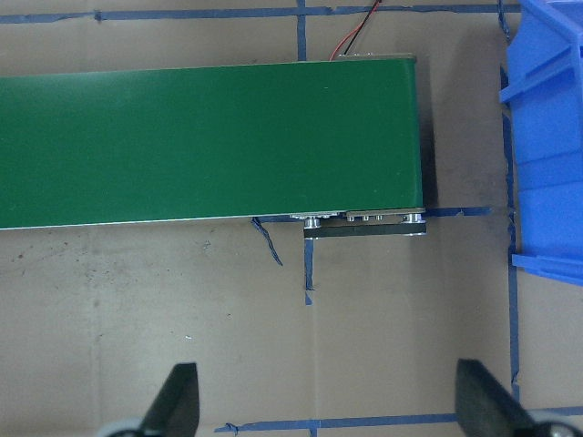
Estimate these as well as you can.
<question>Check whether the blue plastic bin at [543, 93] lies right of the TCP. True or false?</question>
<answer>True</answer>
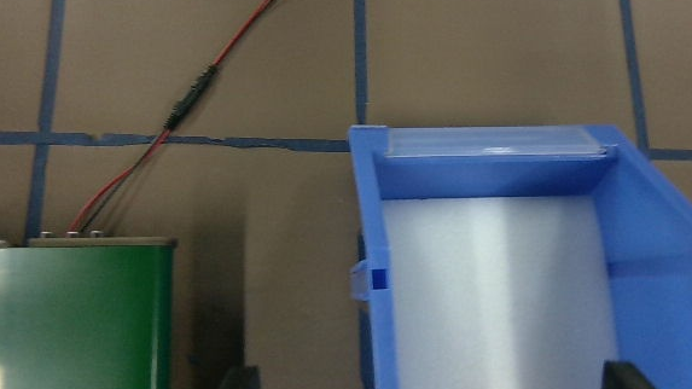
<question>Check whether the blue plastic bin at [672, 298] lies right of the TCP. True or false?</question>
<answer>True</answer>
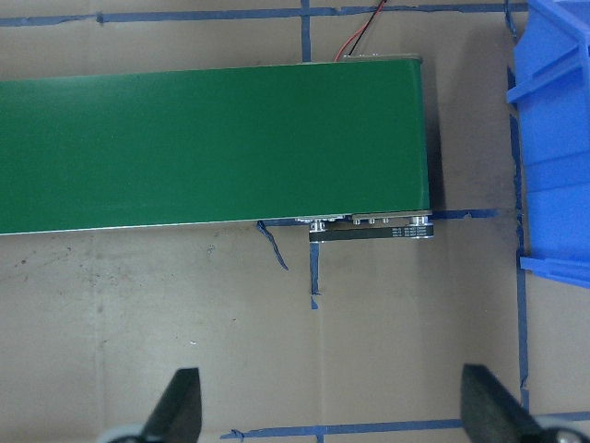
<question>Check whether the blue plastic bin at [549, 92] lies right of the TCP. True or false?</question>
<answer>True</answer>
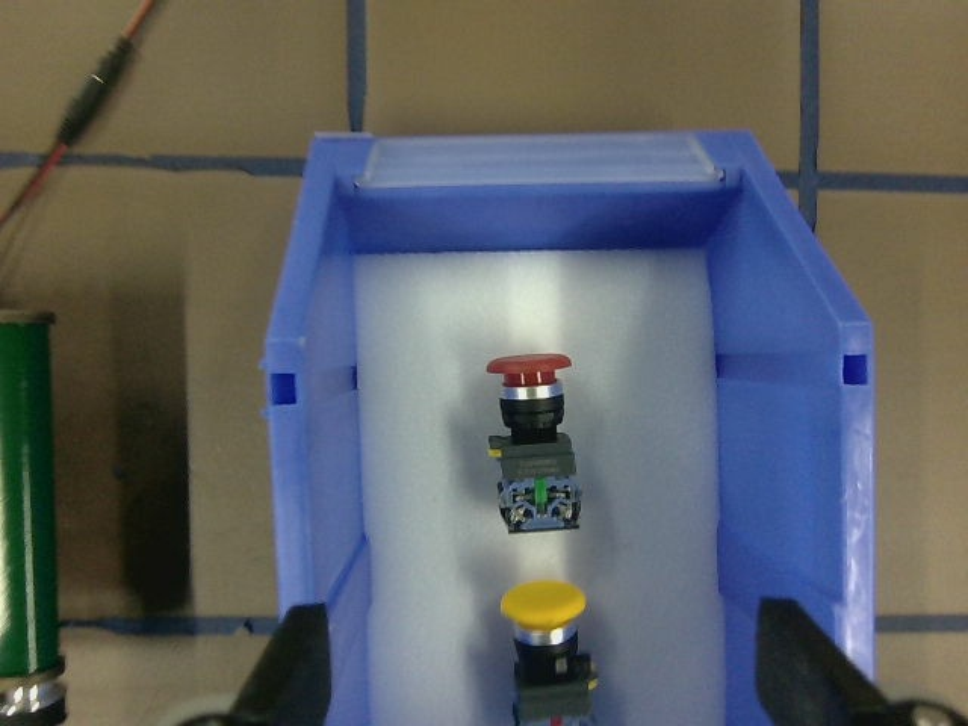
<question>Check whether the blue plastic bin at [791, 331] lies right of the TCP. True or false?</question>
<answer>True</answer>
